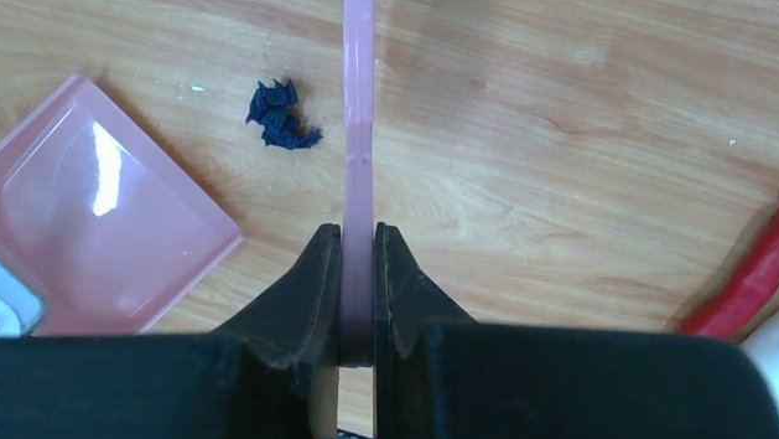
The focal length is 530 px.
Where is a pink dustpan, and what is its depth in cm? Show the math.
Pixel: (77, 201)
Opposite edges: (1, 143), (166, 309)
Size in pixels = √((166 − 1)² + (309 − 143)²) = 234 px
True size ≈ 15.4 cm
Distance = focal length × true size ÷ size in pixels = 530 × 15.4 ÷ 234 = 34.9 cm
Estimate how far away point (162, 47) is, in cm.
33.6
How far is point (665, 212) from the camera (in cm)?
33.0
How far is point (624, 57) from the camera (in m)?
0.313
